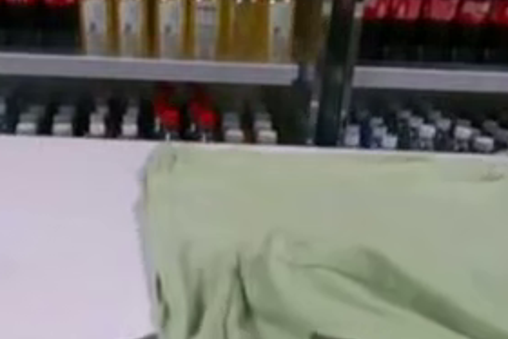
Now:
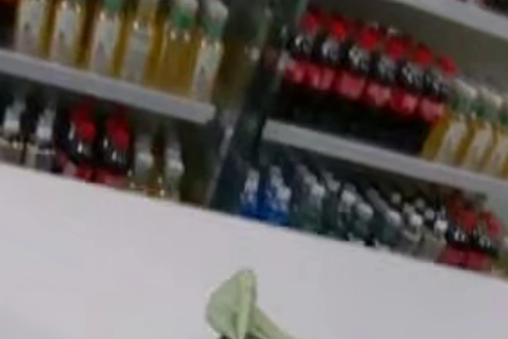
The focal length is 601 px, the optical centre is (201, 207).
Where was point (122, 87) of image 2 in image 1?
[197, 66]
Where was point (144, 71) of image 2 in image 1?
[216, 44]
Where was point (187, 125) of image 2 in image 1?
[273, 93]
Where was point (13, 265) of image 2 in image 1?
[87, 235]
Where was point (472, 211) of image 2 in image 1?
out of view
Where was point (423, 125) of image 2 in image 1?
out of view
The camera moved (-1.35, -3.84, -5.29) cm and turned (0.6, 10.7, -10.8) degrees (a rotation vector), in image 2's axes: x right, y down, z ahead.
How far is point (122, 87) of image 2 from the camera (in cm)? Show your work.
Match in image 1: (197, 66)
Lens distortion: small
Without the rotation = (197, 66) rotated by (-0.6, -10.7, 10.8) degrees = (111, 62)
Disparity in y = 62 - 87 = -25 px
Pixels from centre = 62 - 207 = -145 px
Depth = (focal length · move down - pixels from centre · move ahead) / disparity = (601 · (-3.84) - (-145) · (-5.29)) / (-25) = (-2307.84 - 767.05) / (-25) = -3074.89 / (-25) = 123.0 cm
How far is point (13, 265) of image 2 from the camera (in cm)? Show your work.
Match in image 1: (87, 235)
Lens distortion: small
Without the rotation = (87, 235) rotated by (-0.6, -10.7, 10.8) degrees = (-39, 209)
Disparity in y = 209 - 265 = -56 px
Pixels from centre = 209 - 207 = 2 px
Depth = (focal length · move down - pixels from centre · move ahead) / disparity = (601 · (-3.84) - 2 · (-5.29)) / (-56) = (-2307.84 - (-10.58)) / (-56) = -2297.26 / (-56) = 41.0 cm
